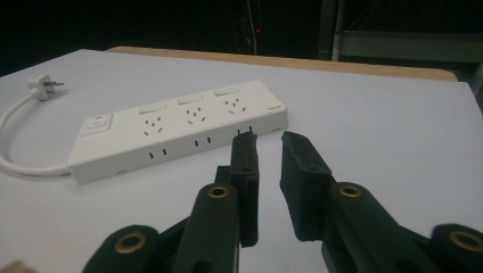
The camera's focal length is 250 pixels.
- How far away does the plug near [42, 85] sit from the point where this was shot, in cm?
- Somewhere near 38.8 cm.
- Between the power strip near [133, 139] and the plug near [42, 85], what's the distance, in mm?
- It comes to 269 mm.
